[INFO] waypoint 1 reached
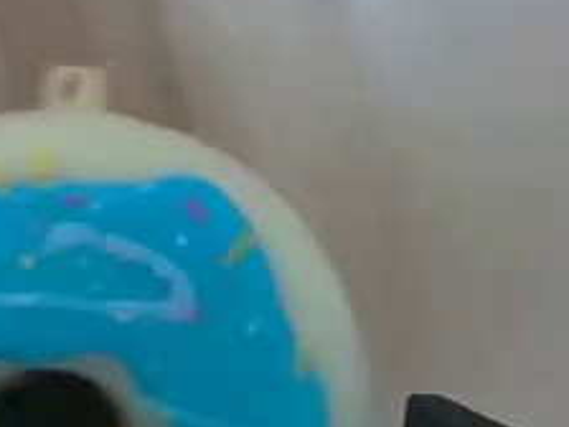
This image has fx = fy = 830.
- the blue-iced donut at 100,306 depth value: 0.09 m
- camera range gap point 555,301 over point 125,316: 0.04 m
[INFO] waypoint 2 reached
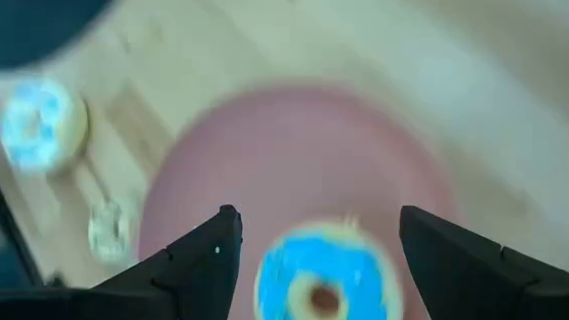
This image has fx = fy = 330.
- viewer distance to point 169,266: 0.07 m
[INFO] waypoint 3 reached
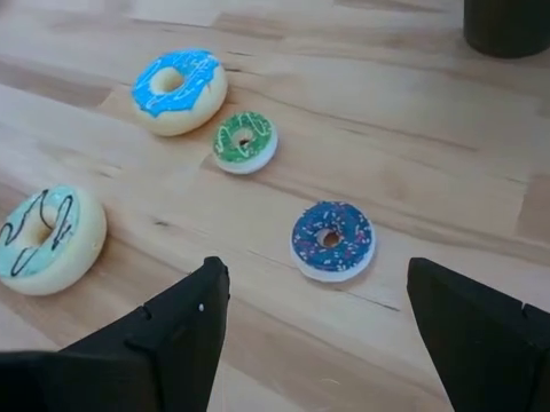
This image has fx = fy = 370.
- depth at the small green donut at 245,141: 0.27 m
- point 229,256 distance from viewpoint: 0.24 m
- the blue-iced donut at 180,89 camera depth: 0.30 m
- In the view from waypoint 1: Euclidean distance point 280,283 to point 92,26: 0.05 m
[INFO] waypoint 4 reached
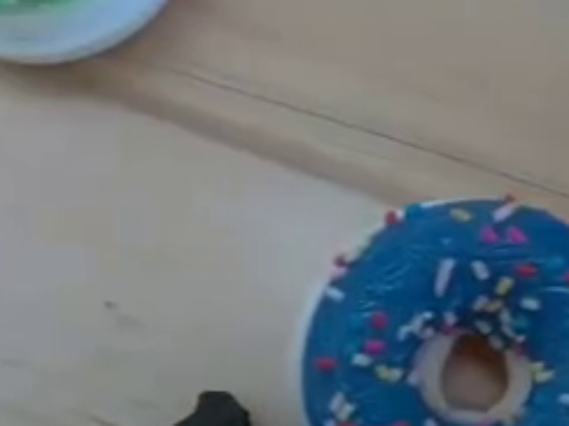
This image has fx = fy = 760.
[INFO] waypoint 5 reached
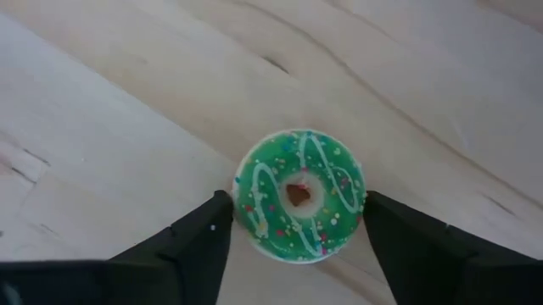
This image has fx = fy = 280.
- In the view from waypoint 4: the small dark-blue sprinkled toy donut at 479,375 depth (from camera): 0.09 m
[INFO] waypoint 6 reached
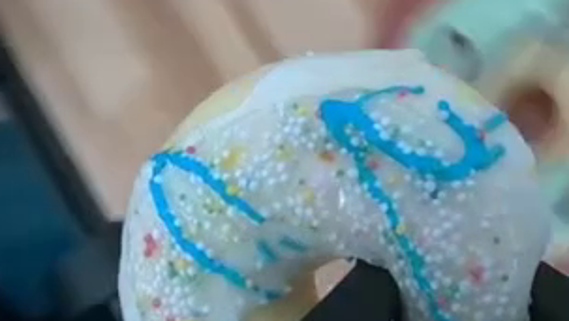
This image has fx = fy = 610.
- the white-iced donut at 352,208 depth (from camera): 0.08 m
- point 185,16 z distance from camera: 0.25 m
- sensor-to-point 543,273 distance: 0.09 m
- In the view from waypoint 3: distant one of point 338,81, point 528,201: Point 338,81
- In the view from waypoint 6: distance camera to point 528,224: 0.08 m
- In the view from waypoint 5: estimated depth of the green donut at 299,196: 0.10 m
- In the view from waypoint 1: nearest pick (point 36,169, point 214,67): Point 36,169
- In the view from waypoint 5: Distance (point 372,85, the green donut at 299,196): 0.06 m
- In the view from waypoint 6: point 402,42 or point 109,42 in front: Point 402,42
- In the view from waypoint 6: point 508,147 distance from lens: 0.08 m
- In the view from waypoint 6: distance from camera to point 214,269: 0.10 m
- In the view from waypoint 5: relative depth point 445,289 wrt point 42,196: -0.05 m
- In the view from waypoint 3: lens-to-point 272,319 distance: 0.21 m
